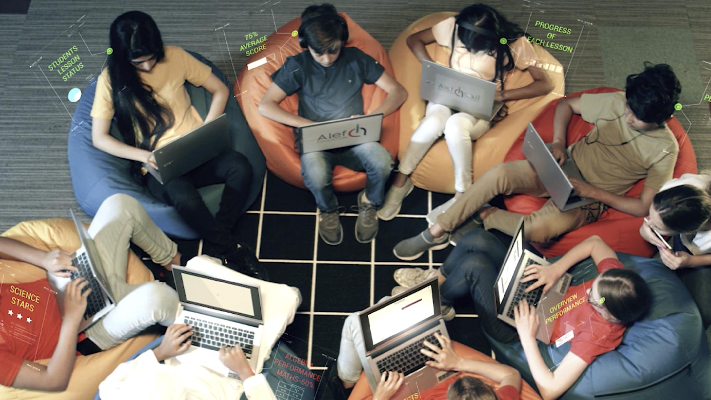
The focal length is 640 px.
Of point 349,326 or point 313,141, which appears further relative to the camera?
point 313,141

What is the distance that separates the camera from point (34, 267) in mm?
2594

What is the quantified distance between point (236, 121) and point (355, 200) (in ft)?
2.42

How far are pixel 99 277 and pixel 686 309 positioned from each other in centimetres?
227

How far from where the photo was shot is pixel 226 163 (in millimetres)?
3021

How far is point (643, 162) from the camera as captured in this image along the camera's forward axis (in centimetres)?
282

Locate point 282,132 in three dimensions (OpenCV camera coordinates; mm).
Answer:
(-362, -332, 3146)

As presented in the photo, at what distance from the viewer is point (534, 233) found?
2.93m

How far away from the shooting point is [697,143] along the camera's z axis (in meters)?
3.54

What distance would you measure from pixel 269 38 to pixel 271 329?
1640 millimetres

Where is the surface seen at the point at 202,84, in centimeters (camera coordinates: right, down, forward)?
(-75, -57, 314)

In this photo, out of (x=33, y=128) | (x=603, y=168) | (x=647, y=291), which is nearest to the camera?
(x=647, y=291)

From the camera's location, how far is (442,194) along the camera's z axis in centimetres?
341

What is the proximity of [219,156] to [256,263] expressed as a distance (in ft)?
1.78

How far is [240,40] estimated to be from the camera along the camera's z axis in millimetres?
3840

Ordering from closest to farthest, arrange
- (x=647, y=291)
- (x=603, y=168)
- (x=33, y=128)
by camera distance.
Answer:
(x=647, y=291)
(x=603, y=168)
(x=33, y=128)

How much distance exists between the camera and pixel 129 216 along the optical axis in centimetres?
268

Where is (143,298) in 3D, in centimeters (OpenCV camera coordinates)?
(-82, 38, 246)

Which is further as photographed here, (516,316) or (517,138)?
(517,138)

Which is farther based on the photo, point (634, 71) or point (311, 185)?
point (634, 71)

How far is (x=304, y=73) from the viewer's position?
10.1ft

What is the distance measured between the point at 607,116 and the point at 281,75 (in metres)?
1.54

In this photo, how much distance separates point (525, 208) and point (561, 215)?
0.69ft
